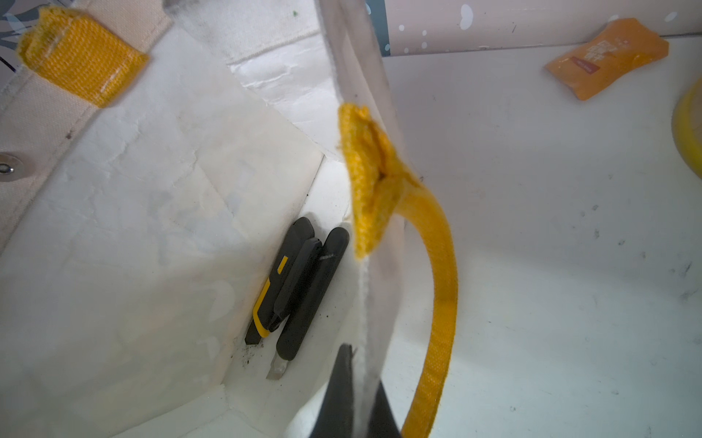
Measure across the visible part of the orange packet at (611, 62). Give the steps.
True size ≈ 5.3 cm
Endpoints: (597, 36), (619, 77)
Size in the image = sqrt((619 - 597)^2 + (77 - 36)^2) = 47 px
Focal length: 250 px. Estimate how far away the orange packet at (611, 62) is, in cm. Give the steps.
Distance = focal length * true size / size in the image = 250 * 5.3 / 47 = 28.2 cm
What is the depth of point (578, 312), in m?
0.215
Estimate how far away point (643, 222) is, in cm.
22.2
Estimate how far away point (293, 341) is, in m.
0.264
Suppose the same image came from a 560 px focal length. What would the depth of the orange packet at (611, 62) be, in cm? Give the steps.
Distance = focal length * true size / size in the image = 560 * 5.3 / 47 = 63.1 cm
